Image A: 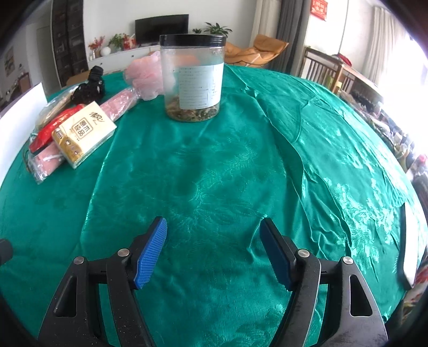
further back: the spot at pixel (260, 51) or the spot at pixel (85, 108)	the spot at pixel (260, 51)
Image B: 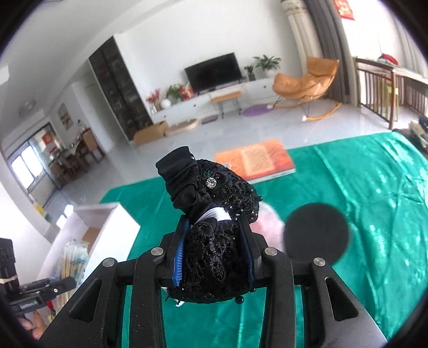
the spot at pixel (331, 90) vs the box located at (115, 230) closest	the box located at (115, 230)
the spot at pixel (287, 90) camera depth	59.7 inches
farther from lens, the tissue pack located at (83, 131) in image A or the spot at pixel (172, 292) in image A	the tissue pack located at (83, 131) in image A
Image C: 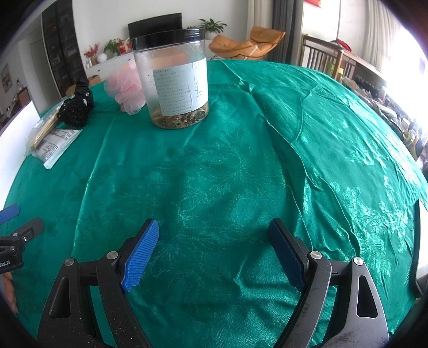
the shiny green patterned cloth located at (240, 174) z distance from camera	5.9 inches
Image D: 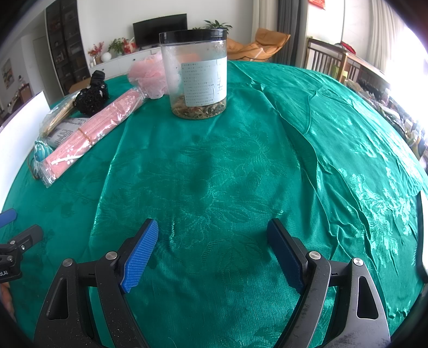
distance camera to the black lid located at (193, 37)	5.3 inches
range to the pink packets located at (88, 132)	7.0 inches
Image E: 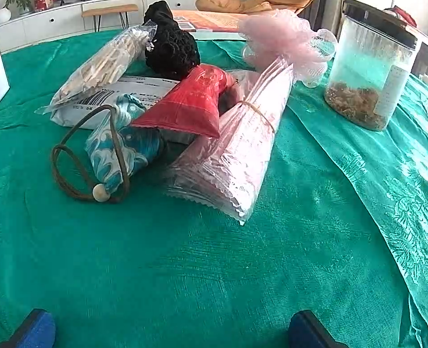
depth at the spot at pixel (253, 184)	5.6 inches
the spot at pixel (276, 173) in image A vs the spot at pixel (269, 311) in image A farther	the spot at pixel (276, 173) in image A
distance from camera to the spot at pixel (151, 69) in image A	8.2 inches
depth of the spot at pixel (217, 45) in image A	5.8 inches
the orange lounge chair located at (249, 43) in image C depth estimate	49.1 inches
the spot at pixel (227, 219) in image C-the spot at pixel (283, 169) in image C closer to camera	the spot at pixel (227, 219) in image C
